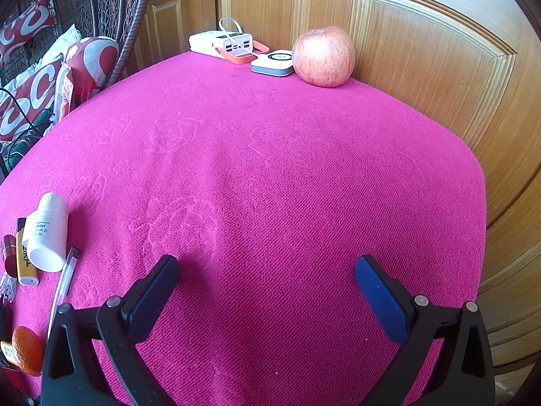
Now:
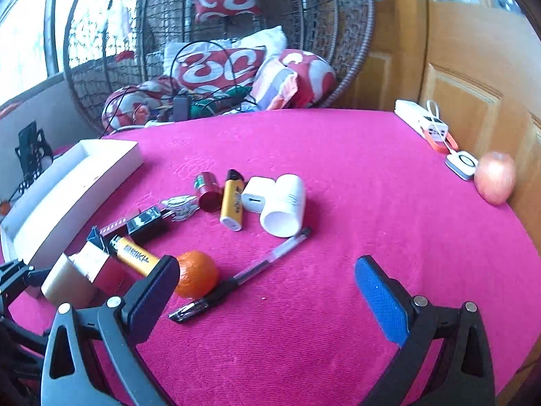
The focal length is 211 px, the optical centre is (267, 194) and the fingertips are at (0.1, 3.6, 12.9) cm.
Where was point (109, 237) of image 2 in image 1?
out of view
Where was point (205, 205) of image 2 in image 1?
[14, 271]
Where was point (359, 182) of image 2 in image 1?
[129, 149]
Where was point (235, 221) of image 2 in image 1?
[29, 276]
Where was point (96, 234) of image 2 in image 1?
out of view
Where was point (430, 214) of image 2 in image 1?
[226, 137]
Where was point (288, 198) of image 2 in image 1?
[36, 229]
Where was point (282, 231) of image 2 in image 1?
[53, 266]
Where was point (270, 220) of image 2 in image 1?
[37, 262]
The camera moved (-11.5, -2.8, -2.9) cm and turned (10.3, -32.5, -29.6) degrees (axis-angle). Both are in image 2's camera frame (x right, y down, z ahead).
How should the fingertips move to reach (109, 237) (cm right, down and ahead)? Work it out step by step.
Match in image 1: out of view, so can't triangulate
Depth ≈ 19.1 cm
Right of the camera ≈ -18.3 cm
Down from the camera ≈ 5.0 cm
Offset = (right, down, depth) - fingertips = (-18.3, 5.0, 19.1) - (0.1, 3.6, 12.9) = (-18.4, 1.4, 6.2) cm
Between the fingers? no
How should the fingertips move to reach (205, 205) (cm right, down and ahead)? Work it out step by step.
Match in image 1: (14, 271)
Lens distortion: too large to triangulate
Depth ≈ 21.9 cm
Right of the camera ≈ -6.6 cm
Down from the camera ≈ 1.2 cm
Offset = (right, down, depth) - fingertips = (-6.6, 1.2, 21.9) - (0.1, 3.6, 12.9) = (-6.7, -2.4, 9.0) cm
Between the fingers? no
